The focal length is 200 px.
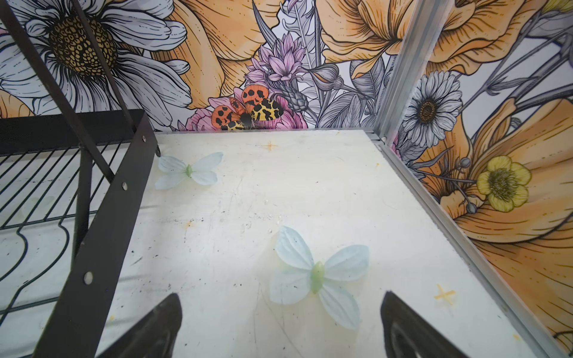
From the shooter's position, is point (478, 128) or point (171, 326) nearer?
point (171, 326)

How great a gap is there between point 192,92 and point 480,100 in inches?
18.37

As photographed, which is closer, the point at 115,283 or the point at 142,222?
the point at 115,283

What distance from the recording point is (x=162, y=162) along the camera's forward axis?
0.326m

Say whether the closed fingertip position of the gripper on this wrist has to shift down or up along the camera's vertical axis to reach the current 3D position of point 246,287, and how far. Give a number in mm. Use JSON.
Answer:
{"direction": "down", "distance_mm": 38}

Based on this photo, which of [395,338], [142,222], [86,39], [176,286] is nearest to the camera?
[395,338]

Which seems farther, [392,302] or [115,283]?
[115,283]

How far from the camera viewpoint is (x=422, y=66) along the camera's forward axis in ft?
1.195

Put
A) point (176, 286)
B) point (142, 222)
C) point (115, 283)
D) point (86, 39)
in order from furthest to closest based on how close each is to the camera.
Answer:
point (86, 39) > point (142, 222) > point (176, 286) > point (115, 283)

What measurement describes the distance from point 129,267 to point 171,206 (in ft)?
0.259

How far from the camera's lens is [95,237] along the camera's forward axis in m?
0.154

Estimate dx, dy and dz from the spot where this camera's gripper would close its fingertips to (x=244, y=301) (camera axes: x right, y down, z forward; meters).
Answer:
(-0.032, 0.046, 0.092)

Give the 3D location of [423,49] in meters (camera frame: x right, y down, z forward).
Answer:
(0.251, -0.231, 0.353)

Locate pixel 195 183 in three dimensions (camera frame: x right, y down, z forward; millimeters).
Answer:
(-125, -9, 294)

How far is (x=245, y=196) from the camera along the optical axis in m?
0.276

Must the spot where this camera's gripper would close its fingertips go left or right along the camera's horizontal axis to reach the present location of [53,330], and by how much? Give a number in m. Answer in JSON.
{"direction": "left", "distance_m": 0.124}

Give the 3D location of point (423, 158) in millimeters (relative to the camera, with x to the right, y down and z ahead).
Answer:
(269, -55, 377)

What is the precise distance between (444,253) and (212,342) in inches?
10.06

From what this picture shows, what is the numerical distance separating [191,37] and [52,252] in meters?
0.336

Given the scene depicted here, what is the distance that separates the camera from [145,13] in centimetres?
31.2

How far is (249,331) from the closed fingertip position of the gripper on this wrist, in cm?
10.0

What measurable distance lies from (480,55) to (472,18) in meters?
0.054

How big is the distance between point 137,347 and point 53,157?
1.276 ft

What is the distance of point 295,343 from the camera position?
0.540ft

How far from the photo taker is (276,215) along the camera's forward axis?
0.256m

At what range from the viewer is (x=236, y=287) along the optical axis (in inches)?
7.64

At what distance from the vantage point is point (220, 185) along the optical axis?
29.1 cm
